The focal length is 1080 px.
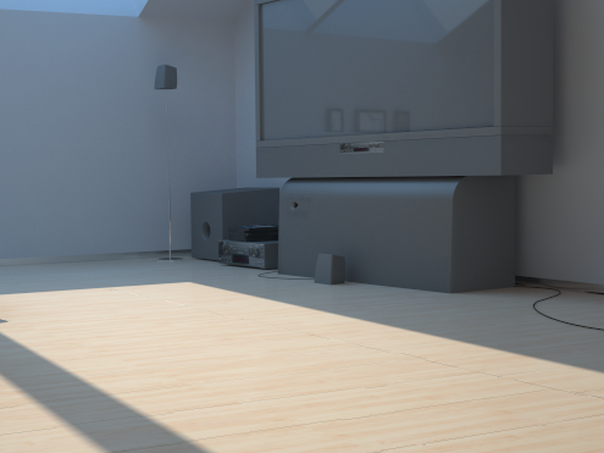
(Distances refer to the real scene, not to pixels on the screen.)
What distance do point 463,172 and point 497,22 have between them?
2.06 feet

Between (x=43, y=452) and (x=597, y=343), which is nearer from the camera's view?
(x=43, y=452)

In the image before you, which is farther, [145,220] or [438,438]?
[145,220]

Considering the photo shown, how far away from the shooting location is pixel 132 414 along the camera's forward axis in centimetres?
232

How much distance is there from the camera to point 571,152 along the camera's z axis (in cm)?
470

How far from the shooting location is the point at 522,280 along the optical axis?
4961mm

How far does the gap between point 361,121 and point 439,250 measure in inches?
31.5

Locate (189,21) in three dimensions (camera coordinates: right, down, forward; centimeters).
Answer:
(-71, -130, 686)

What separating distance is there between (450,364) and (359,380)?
34cm

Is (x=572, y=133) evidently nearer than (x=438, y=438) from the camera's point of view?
No

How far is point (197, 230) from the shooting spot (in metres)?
6.58

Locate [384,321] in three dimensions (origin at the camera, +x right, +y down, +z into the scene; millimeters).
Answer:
(283, 329, 3784)

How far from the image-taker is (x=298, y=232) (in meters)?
5.46

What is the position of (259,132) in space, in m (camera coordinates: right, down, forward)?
(-0.23, -0.50, 5.75)

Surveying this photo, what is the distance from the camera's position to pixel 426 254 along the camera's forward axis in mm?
4754

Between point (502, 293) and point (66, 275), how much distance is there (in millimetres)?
2288

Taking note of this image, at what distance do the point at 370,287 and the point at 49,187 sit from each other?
7.86 feet

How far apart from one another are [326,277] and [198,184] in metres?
2.10

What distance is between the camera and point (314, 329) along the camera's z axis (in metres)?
3.61

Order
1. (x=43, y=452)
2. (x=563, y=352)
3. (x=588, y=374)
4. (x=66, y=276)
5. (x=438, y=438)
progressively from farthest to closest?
(x=66, y=276), (x=563, y=352), (x=588, y=374), (x=438, y=438), (x=43, y=452)

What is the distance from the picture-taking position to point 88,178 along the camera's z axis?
652cm

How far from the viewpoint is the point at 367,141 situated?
5.08 m

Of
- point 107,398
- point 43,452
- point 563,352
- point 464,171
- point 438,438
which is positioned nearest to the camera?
point 43,452
